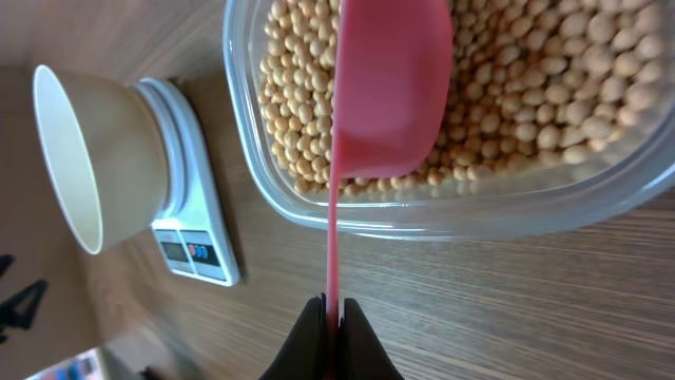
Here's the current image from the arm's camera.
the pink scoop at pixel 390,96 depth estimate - 11 cm
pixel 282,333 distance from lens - 32 cm
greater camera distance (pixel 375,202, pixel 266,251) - Pixel 266,251
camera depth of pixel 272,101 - 16 cm
